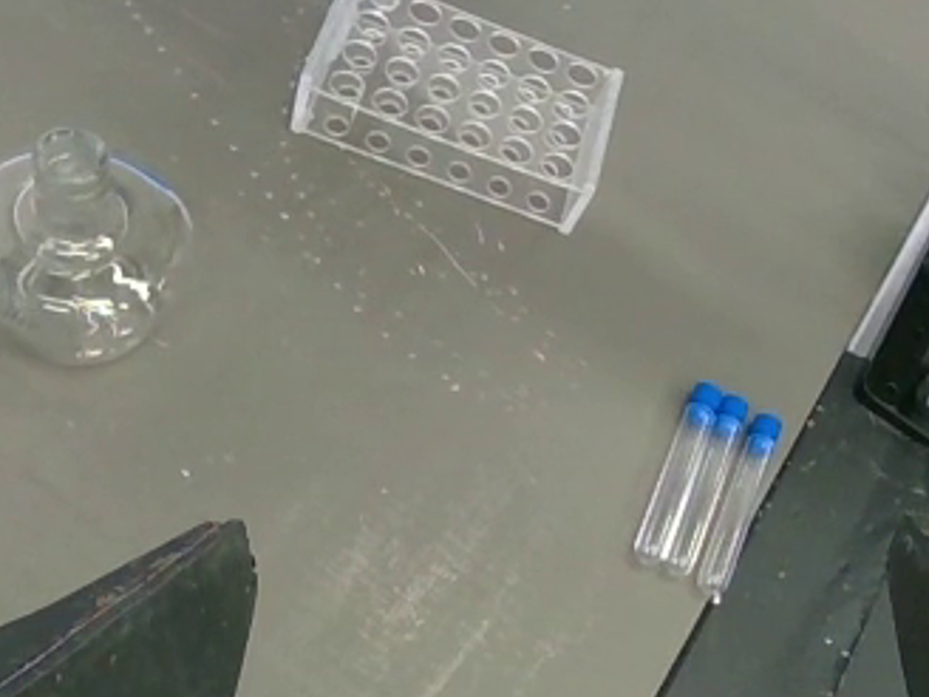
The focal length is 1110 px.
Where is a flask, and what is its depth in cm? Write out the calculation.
Position in the image: (69, 247)
Edge pixels: (12, 326), (129, 163)
Size in pixels = √((129 - 12)² + (326 - 163)²) = 201 px
Real size ≈ 6.9 cm
Depth = focal length · real size / size in pixels = 1110 · 6.9 / 201 = 38.1 cm
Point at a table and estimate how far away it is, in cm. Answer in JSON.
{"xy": [431, 347], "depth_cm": 46.0}
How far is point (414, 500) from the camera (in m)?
0.428
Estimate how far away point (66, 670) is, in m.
0.096
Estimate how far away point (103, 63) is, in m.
0.469
